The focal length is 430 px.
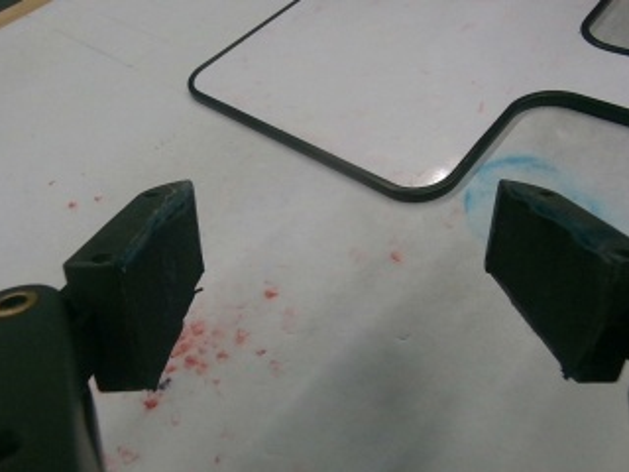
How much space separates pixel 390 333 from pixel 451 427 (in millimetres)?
32

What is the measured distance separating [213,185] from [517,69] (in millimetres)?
147

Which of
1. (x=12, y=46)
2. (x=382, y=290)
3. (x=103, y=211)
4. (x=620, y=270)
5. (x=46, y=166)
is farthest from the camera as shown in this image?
(x=12, y=46)

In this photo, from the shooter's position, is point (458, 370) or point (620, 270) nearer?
point (620, 270)

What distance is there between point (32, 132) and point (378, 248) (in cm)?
20.7

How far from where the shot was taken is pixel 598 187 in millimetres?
152

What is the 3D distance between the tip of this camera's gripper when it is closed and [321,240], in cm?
5.3

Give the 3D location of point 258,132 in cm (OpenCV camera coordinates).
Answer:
(-2.6, -4.9, 20.2)

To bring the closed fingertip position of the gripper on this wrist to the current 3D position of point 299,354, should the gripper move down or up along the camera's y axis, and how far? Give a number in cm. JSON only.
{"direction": "down", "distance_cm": 4.2}

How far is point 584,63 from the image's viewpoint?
0.187m

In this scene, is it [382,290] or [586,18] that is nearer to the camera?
[382,290]

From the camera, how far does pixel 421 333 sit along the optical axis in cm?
13.2

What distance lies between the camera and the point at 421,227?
15.5cm

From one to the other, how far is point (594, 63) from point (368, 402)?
0.176m

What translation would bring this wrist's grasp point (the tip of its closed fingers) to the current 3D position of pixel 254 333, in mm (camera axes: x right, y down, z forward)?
(-27, 37, 35)

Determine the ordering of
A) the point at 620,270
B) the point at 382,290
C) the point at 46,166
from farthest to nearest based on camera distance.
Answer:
the point at 46,166, the point at 382,290, the point at 620,270

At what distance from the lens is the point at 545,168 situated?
0.528 feet

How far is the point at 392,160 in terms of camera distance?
0.172 metres

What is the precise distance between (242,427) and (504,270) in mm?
85

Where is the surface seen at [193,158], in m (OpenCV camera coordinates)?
(-0.056, -0.036, 0.200)

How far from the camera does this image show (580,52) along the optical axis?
0.192m

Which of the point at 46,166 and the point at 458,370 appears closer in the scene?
the point at 458,370

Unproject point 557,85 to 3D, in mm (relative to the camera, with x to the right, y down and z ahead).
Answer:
(105, -65, 181)

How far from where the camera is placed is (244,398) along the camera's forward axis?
130 millimetres

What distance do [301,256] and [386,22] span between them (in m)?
0.155

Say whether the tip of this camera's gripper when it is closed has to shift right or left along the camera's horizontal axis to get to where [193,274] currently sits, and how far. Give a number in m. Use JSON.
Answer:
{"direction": "left", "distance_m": 0.036}

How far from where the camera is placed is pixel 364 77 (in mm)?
208
